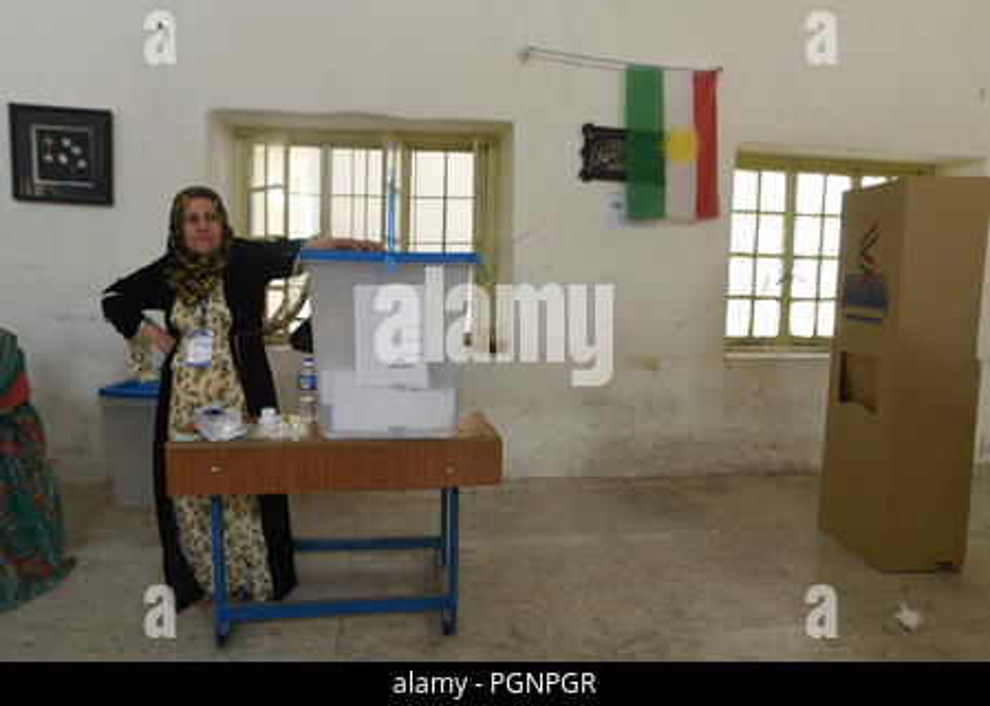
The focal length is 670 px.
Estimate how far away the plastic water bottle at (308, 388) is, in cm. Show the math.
Edge pixels: (306, 355), (308, 421)
Real span ≈ 24.0 cm
Apparent span = √((308 − 306)² + (421 − 355)²) = 66 px
Distance from the camera = focal length × real span / apparent span = 670 × 24.0 / 66 = 243.6 cm
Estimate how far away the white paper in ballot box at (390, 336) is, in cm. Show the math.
Edge pixels: (392, 283), (392, 386)
Real span ≈ 30.8 cm
Apparent span = 386 − 283 = 103 px
Distance from the camera = focal length × real span / apparent span = 670 × 30.8 / 103 = 200.3 cm
